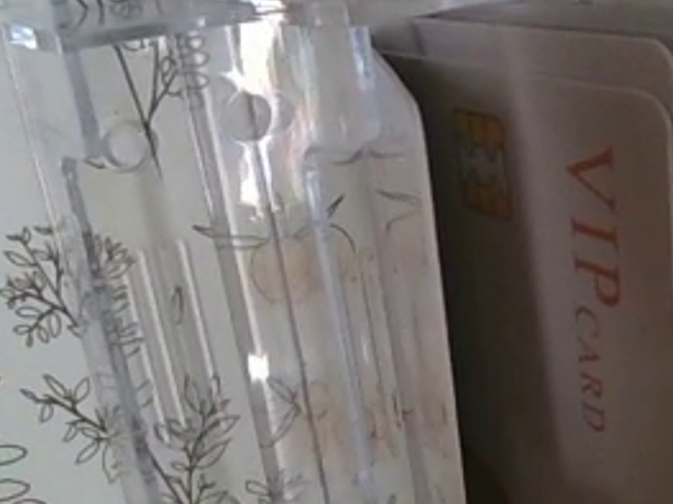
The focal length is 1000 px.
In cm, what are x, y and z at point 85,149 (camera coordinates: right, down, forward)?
(-3.4, -1.4, 14.2)

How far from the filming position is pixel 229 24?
0.14m

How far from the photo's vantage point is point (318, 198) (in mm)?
155

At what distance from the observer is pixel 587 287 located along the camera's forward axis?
0.298 feet

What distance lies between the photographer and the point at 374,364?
0.546 ft

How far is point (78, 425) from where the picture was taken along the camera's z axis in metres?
0.15

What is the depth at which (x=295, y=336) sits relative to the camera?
0.16 m

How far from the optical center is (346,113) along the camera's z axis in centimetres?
14.9

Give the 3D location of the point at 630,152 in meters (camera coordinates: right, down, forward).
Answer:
(0.025, -0.008, 0.081)

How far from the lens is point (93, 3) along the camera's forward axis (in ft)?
0.45

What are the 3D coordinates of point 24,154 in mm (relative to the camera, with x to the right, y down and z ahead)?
(-42, -13, 140)

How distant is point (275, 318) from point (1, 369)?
3.9cm

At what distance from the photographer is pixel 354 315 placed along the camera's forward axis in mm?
162
